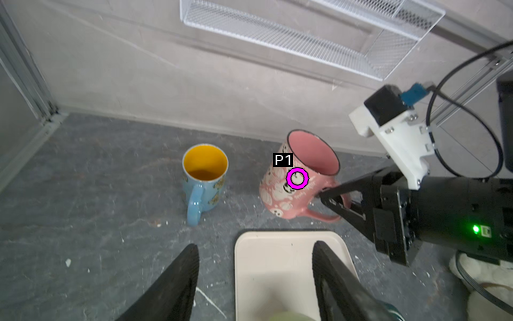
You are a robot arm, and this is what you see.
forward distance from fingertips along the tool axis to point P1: 14.0 cm
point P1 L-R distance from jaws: Right: 5.6 cm
